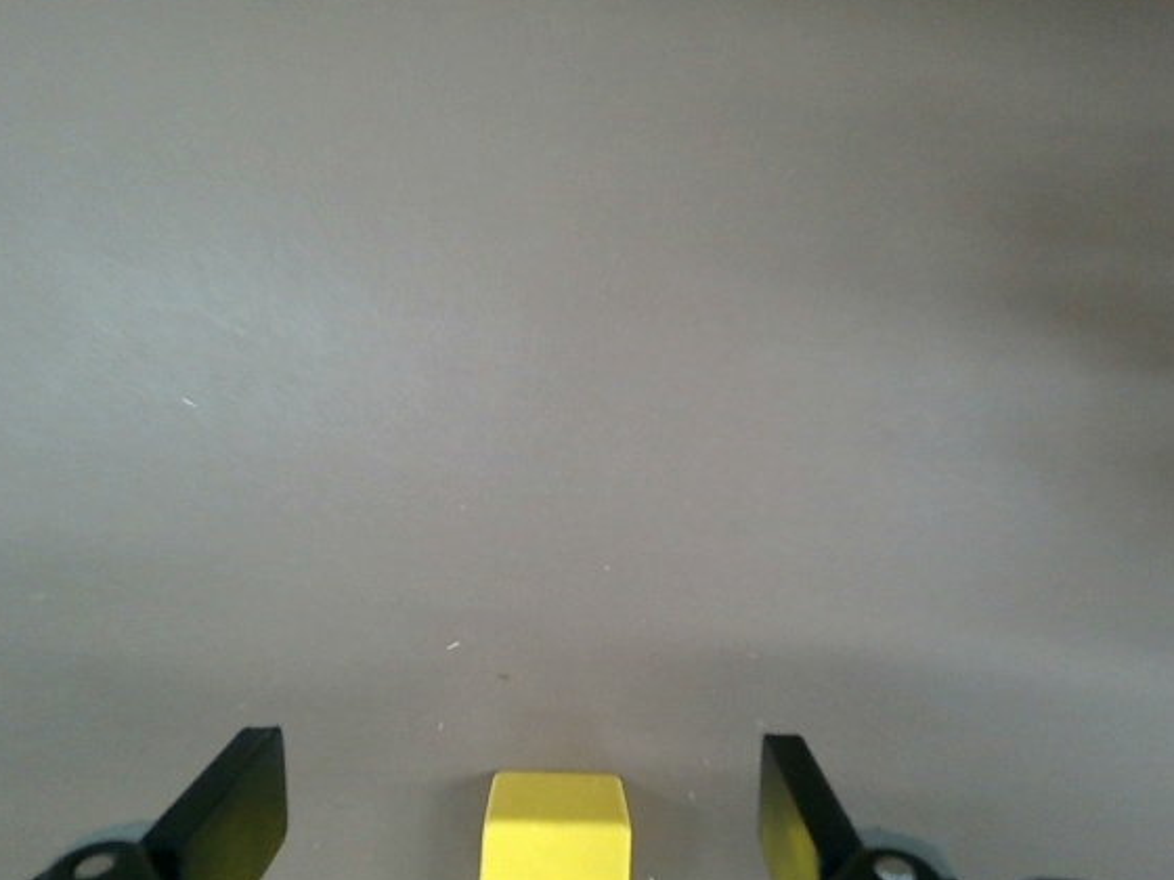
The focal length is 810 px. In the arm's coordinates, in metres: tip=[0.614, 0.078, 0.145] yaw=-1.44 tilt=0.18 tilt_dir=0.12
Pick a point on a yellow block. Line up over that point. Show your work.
Yellow block: at (558, 826)
Going straight down, the gripper lands at: (552, 636)
Gap right in the image ≈ 0.003 m
Gap up in the image ≈ -0.056 m
Image right, in the arm's axes = (cos(yaw), sin(yaw)) = (cos(-1.44), sin(-1.44)) = (0.130, -0.991)
Image up, in the arm's axes = (-sin(yaw), cos(yaw)) = (0.991, 0.130)
Move = gap right × image right + gap up × image up = 0.003 × (0.130, -0.991) + (-0.056) × (0.991, 0.130) = (-0.055, -0.010) m
New position = tip + move = (0.614, 0.078) + (-0.055, -0.010) = (0.559, 0.068) m
Length of the move = √((-0.055)² + (-0.010)²) = 0.056 m
Lined up already (within 0.02 m)? 0.056 ≥ 0.02, so no
